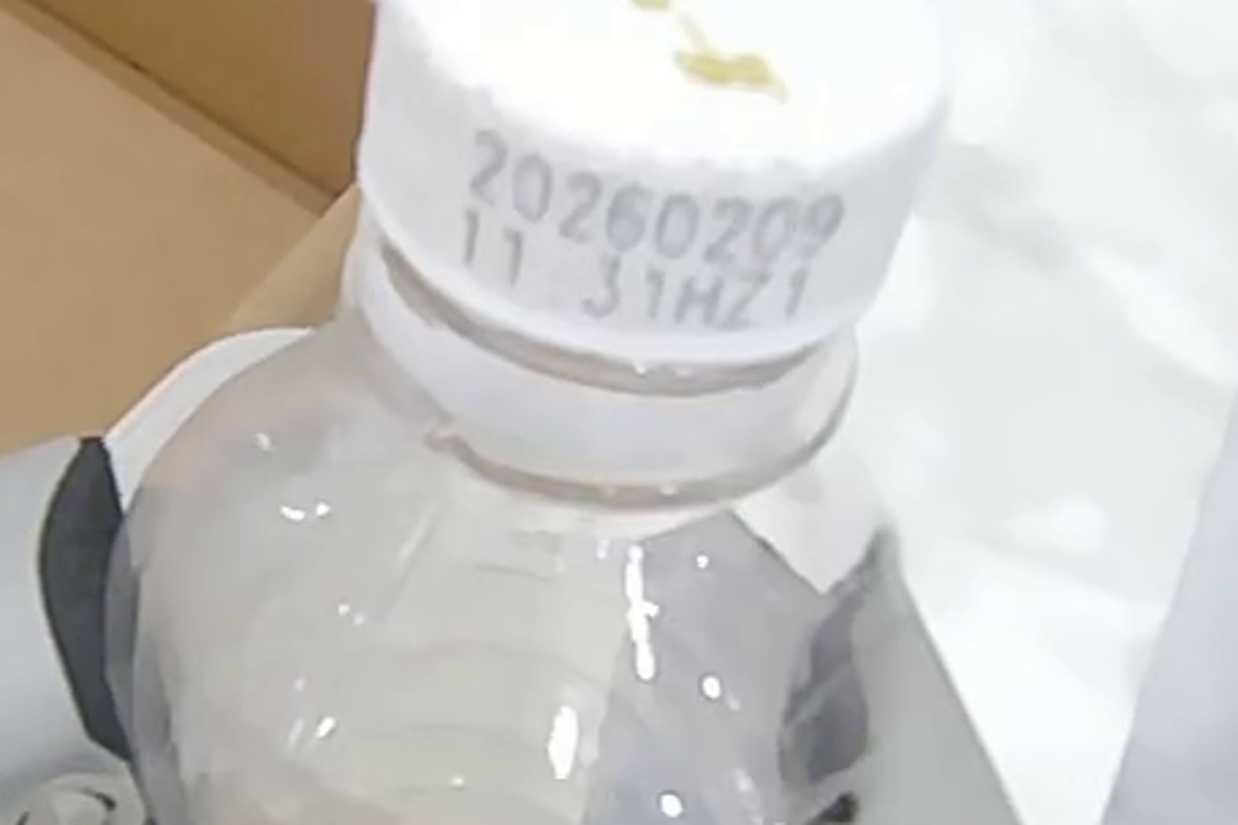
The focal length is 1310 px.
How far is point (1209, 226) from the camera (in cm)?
35.7
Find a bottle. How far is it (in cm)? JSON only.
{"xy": [495, 587], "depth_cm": 9.2}
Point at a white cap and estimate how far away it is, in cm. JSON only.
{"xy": [652, 109], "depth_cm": 6.9}
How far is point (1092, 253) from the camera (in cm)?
34.0
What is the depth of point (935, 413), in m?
0.30
